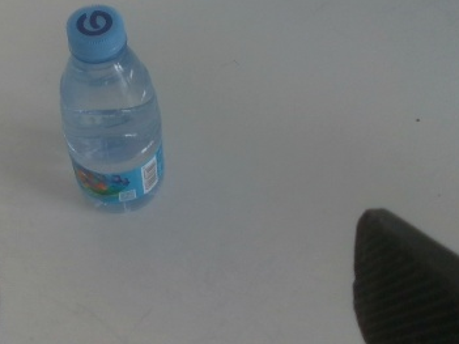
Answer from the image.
the bottle aperture needed	6.2 centimeters
